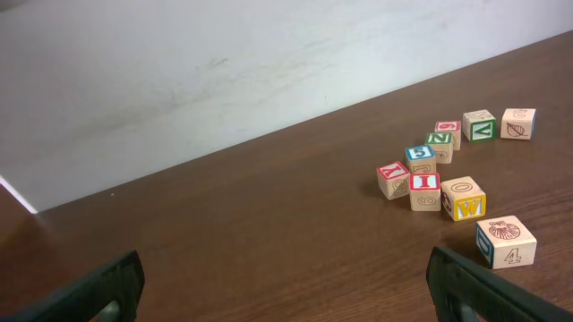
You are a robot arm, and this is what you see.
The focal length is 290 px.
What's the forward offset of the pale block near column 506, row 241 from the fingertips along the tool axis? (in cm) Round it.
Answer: Along the tool axis, the pale block near column 506, row 241 sits beyond the tool tip by 11 cm.
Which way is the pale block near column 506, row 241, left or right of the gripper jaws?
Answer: Aligning the TCP with the pale block near column 506, row 241 requires a shift to the right.
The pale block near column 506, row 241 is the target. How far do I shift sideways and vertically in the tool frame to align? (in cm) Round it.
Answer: To center the pale block near column 506, row 241 on the tool axis, the gripper moves 18 cm to the right and 9 cm down.
